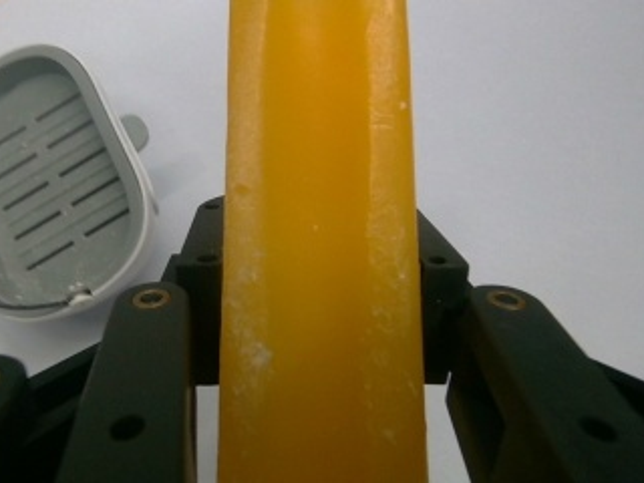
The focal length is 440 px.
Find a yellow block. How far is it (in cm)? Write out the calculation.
Pixel: (320, 373)
Opposite edges: (226, 241), (415, 241)
Size in the image = 415 - 226 = 189 px
Real size: about 3.2 cm
Distance = focal length * real size / size in the image = 440 * 3.2 / 189 = 7.4 cm
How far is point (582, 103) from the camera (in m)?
0.28
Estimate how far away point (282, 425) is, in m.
0.07
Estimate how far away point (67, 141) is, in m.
0.21
